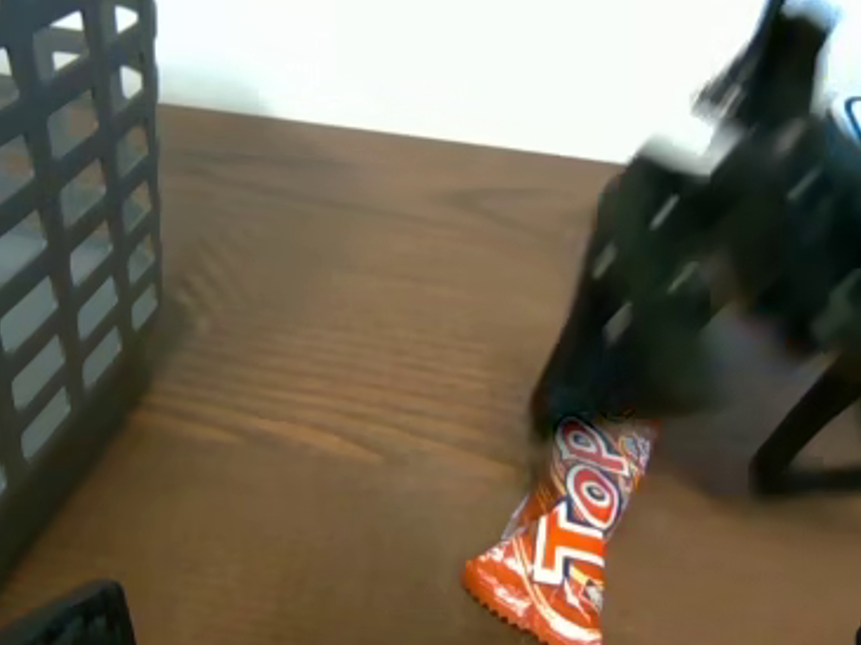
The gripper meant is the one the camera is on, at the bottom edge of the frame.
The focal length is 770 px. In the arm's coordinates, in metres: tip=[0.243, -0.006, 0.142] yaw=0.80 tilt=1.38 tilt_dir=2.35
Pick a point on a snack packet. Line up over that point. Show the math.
Snack packet: at (535, 577)
Going straight down, the gripper lands: below the image
Error right in the image ≈ 0.033 m
Error up in the image ≈ 0.112 m
Image right, in the arm's axes = (cos(yaw), sin(yaw)) = (cos(0.80), sin(0.80)) = (0.697, 0.717)
Image up, in the arm's axes = (-sin(yaw), cos(yaw)) = (-0.717, 0.697)
Move = error right × image right + error up × image up = 0.033 × (0.697, 0.717) + 0.112 × (-0.717, 0.697) = (-0.057, 0.102) m
New position = tip + move = (0.243, -0.006) + (-0.057, 0.102) = (0.186, 0.096) m
Length of the move = √((-0.057)² + 0.102²) = 0.117 m
Already lined up (within 0.02 m)? 0.117 ≥ 0.02, so no
